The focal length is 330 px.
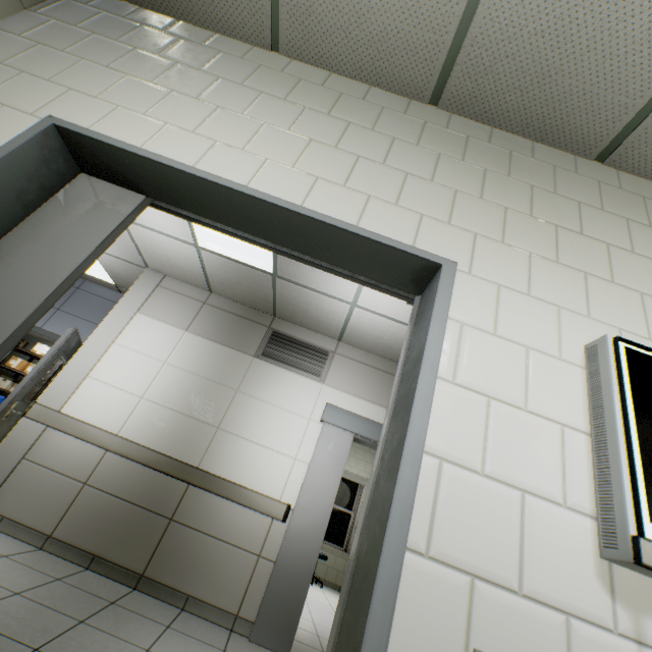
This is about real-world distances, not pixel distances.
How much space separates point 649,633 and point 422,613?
60 cm

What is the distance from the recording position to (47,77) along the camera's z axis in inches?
61.3

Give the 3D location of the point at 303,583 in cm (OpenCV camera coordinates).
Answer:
(-23, 257, 326)

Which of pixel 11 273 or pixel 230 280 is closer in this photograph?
pixel 11 273

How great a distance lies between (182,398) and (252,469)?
122 cm

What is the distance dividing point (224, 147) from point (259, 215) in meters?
0.38

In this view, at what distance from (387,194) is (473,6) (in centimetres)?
100

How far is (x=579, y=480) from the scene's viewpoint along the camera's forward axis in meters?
0.99

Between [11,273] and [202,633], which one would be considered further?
[202,633]

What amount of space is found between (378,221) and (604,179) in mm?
1431

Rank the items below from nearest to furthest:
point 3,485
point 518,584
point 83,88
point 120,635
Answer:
point 518,584
point 83,88
point 120,635
point 3,485

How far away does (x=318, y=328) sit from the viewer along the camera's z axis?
459cm

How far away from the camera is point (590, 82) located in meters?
1.62

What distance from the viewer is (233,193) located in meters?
1.38

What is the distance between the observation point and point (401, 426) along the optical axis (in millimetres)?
1044

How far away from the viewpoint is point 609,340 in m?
1.14

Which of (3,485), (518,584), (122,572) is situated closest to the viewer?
(518,584)

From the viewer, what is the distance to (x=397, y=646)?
75 cm

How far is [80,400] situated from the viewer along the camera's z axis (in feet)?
12.7

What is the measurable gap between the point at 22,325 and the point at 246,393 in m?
3.08

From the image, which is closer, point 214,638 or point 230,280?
point 214,638

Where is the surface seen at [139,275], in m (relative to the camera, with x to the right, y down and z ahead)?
(-2.93, -0.79, 5.11)

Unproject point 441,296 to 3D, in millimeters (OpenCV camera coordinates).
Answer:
(439, -110, 1237)
